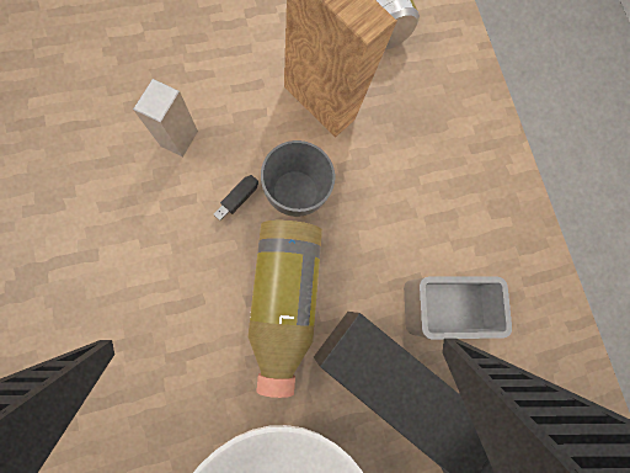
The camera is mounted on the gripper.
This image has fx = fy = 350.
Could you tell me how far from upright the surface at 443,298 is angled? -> 90 degrees.
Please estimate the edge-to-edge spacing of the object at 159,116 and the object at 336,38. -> 9.8 centimetres.
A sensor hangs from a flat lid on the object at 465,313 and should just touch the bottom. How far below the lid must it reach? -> 3.3 centimetres.
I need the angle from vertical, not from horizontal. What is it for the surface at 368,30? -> 90 degrees.
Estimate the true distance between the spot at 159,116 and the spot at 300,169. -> 13.0 centimetres.
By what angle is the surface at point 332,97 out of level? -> 90 degrees.
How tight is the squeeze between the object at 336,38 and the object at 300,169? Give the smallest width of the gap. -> 3.9 centimetres.
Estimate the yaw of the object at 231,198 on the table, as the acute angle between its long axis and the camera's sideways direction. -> 50 degrees.
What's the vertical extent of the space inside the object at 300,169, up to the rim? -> 4.5 centimetres.
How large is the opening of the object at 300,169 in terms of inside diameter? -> 5.8 centimetres.
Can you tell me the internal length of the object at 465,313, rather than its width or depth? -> 6.9 centimetres.
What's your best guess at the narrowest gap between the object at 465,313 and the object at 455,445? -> 2.1 centimetres.
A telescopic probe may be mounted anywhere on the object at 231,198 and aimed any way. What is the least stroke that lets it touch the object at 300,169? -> 1.0 centimetres.
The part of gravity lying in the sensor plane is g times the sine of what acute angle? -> 12 degrees.
